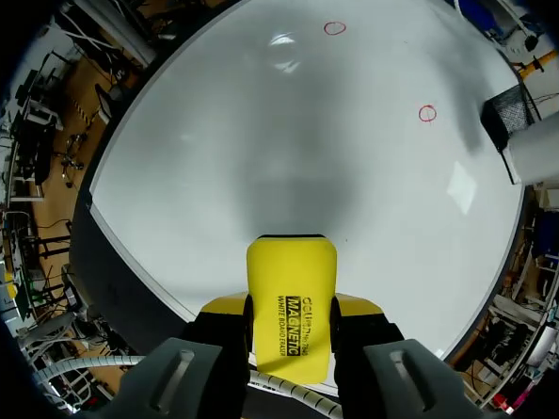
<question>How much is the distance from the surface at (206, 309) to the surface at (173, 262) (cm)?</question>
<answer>approx 12.7 centimetres</answer>
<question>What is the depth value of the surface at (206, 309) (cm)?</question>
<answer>I'd estimate 7.9 centimetres.</answer>
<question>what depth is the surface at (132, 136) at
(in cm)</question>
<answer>Its depth is about 18.2 centimetres.</answer>
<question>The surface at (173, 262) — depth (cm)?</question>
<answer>Close to 18.0 centimetres.</answer>
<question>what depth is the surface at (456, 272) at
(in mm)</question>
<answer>Approximately 159 millimetres.</answer>
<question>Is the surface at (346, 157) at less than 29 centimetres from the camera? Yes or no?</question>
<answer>yes</answer>
